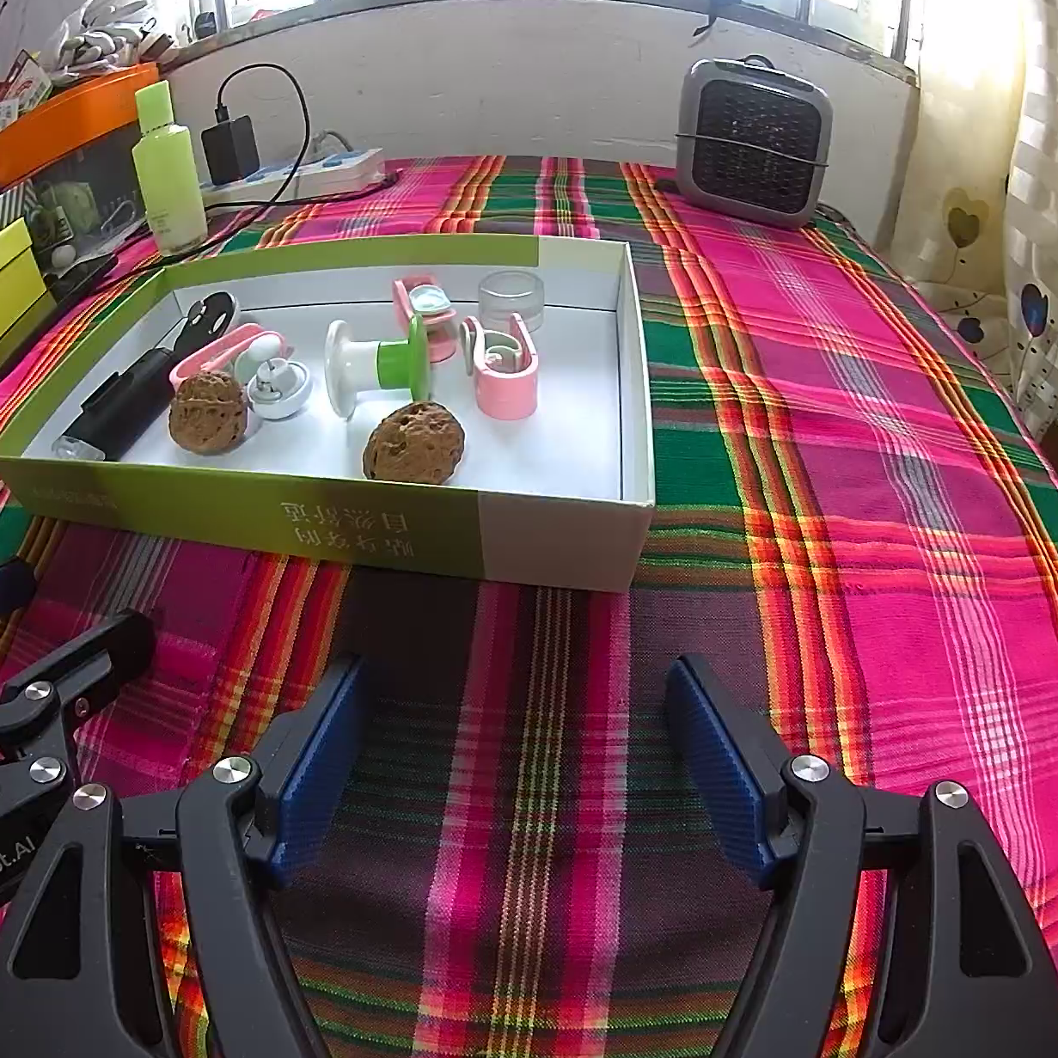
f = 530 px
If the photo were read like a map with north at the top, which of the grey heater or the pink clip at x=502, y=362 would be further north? the grey heater
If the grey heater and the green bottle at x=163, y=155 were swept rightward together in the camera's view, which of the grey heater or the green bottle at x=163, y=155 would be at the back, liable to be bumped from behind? the green bottle
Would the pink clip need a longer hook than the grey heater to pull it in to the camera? no
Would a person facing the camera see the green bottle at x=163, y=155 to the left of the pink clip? no
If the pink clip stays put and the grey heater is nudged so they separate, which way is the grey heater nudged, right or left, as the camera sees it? right
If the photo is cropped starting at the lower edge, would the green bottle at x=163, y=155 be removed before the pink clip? no
